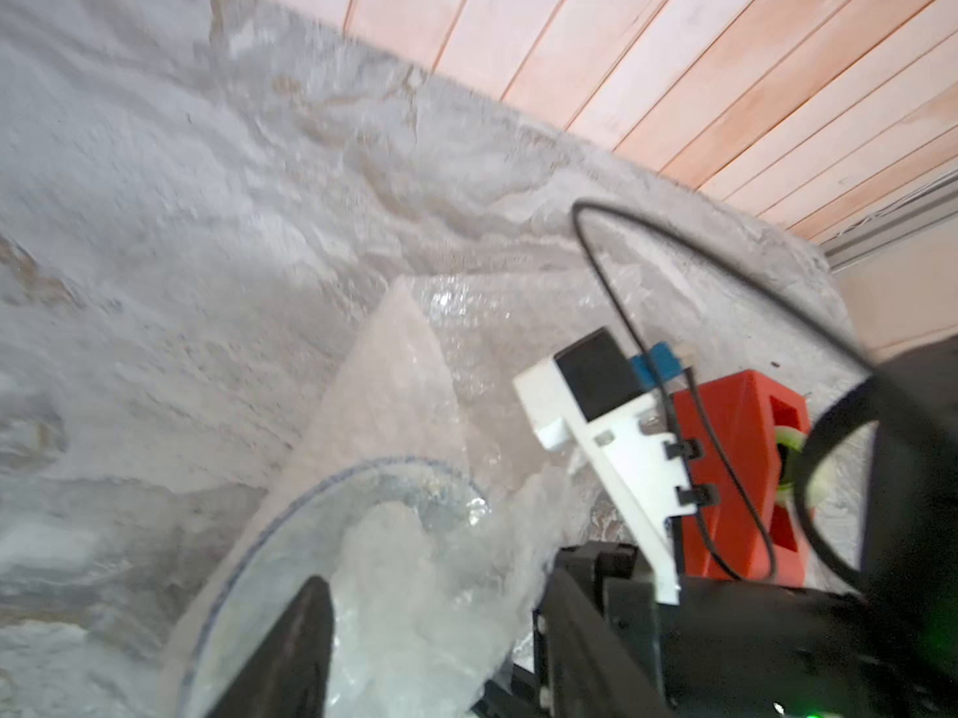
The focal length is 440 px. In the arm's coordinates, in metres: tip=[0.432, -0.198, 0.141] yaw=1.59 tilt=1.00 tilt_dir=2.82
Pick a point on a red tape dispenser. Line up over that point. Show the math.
Red tape dispenser: at (732, 418)
Spot straight below the gripper: (312, 581)
Offset right in the picture ≈ 0.249 m
Offset up in the picture ≈ 0.086 m
Picture right, in the arm's axes = (cos(yaw), sin(yaw)) = (cos(1.59), sin(1.59)) = (-0.019, 1.000)
Picture up, in the arm's axes = (-sin(yaw), cos(yaw)) = (-1.000, -0.019)
Move = offset right × picture right + offset up × picture up = 0.249 × (-0.019, 1.000) + 0.086 × (-1.000, -0.019) = (-0.091, 0.247) m
Goal = tip + move = (0.432, -0.198) + (-0.091, 0.247) = (0.341, 0.049) m
Length of the move = √((-0.091)² + 0.247²) = 0.263 m
Lined up before moving (within 0.02 m)? 0.263 ≥ 0.02, so no
